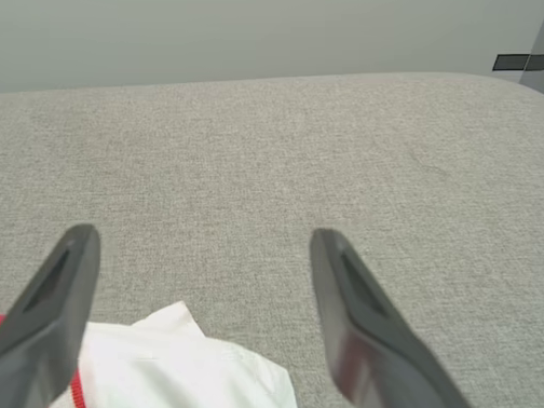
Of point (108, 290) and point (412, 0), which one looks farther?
point (412, 0)

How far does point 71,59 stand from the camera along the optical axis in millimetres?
583

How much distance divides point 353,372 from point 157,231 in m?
0.20

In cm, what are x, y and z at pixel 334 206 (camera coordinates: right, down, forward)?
(3.3, 0.1, 30.1)

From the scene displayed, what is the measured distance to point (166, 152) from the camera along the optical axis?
33.1 cm

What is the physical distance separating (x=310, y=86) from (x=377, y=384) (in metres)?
0.38

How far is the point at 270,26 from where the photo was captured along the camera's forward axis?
1.904 feet

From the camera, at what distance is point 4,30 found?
1.811ft

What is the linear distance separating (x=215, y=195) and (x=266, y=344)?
10.0cm

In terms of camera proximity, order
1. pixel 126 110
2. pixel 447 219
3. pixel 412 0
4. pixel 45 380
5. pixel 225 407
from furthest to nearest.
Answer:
pixel 412 0 → pixel 126 110 → pixel 447 219 → pixel 225 407 → pixel 45 380

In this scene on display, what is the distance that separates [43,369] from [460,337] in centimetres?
20.7

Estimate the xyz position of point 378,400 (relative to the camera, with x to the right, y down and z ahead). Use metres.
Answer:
(0.014, 0.027, 0.077)

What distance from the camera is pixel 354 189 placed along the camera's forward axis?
31.5 cm

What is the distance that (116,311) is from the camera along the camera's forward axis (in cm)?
23.1

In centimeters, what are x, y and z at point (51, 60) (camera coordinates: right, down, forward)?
(-25.8, -16.8, 58.2)

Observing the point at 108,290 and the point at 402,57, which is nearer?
the point at 108,290

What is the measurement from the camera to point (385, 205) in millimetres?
307

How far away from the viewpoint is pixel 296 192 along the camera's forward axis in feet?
1.01

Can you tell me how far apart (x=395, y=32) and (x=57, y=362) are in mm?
587

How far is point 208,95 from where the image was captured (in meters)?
0.41

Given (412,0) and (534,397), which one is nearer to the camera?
(534,397)

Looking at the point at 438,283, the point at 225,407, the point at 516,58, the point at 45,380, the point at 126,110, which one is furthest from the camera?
the point at 516,58

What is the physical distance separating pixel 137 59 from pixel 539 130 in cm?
40.6
